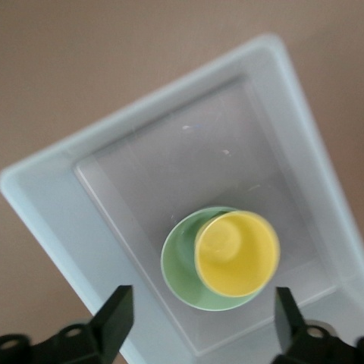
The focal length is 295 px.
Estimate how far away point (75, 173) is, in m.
0.323
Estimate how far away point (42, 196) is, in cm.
25.2
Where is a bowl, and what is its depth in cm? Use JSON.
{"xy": [177, 265], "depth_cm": 33.7}
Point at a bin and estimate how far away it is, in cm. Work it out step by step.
Location: (54, 197)
Opposite edges: (76, 293), (340, 187)
Size in the image = sqrt((340 - 76)^2 + (293 - 187)^2) = 284 px
Actual size: about 24.3 cm
Distance from the camera = focal length * actual size / size in the image = 295 * 24.3 / 284 = 25.2 cm
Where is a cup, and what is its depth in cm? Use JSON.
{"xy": [237, 253], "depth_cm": 32.9}
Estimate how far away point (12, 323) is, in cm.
36.0
